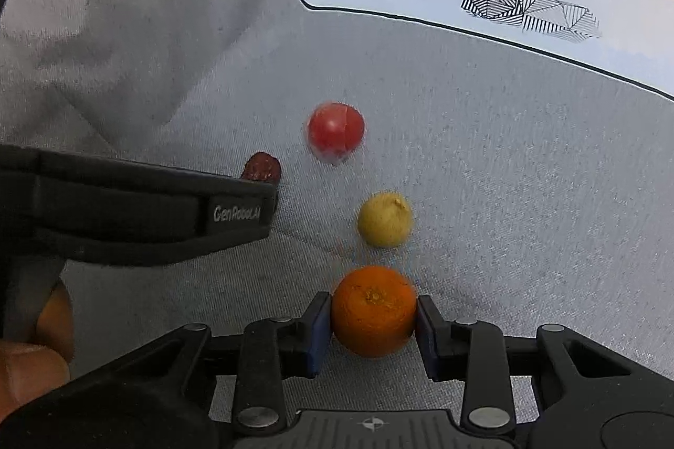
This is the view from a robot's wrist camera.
Out of the yellow fruit at (385, 218) and the red fruit at (335, 128), closest to the camera is the yellow fruit.
The red fruit at (335, 128) measures 3.3 cm across.
